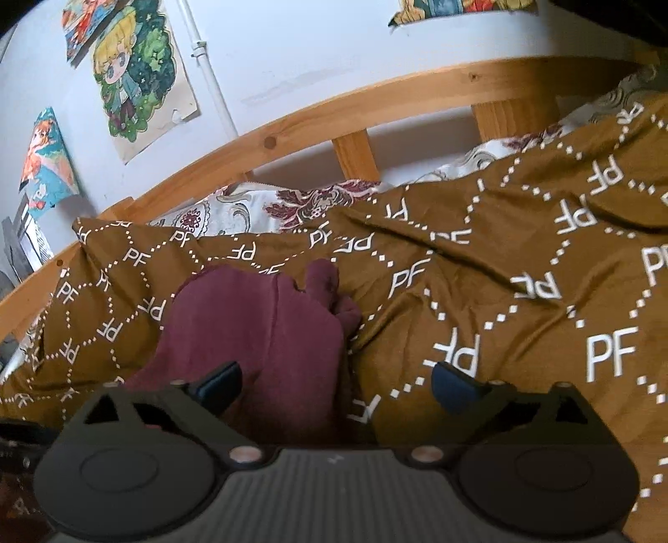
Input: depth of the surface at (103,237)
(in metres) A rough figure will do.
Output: ~0.32 meters
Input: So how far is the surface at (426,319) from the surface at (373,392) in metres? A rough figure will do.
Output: ~0.06 meters
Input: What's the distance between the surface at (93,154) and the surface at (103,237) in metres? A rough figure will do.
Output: ~0.47 meters
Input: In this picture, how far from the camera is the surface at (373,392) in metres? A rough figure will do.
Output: ~0.18 meters
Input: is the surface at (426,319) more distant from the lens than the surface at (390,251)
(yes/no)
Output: no
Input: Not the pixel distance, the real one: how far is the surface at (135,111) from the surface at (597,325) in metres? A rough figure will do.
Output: ~0.77 meters
